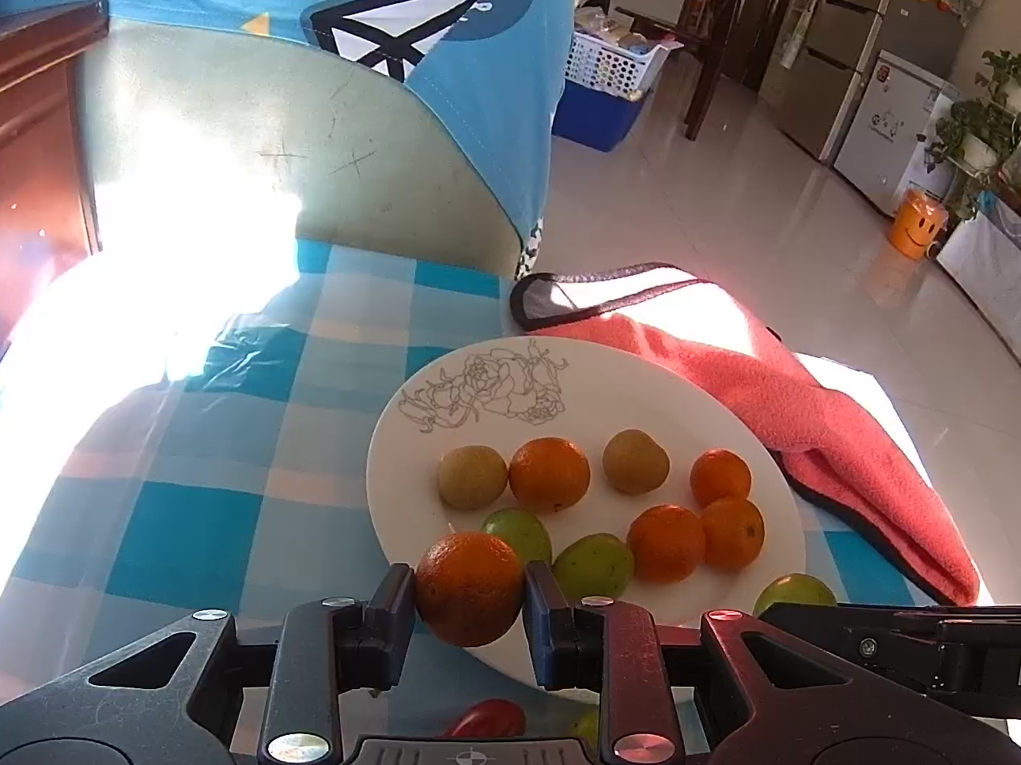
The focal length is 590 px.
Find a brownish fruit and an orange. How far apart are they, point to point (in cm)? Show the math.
Brownish fruit: pixel (637, 464), depth ≈ 26.0 cm
Orange: pixel (470, 582), depth ≈ 13.9 cm
Gap across the image ≈ 7.8 cm
Depth gap = 26.0 - 13.9 = 12.1 cm
Total distance = √(gap across the image² + depth gap²) = √(7.8² + 12.1²) = 14.4 cm
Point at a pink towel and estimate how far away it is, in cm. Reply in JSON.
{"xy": [830, 446], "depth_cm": 27.8}
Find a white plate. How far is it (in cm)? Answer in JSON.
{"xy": [504, 393], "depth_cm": 30.0}
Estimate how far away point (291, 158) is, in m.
0.337
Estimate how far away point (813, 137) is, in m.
2.452
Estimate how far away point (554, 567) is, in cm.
21.6
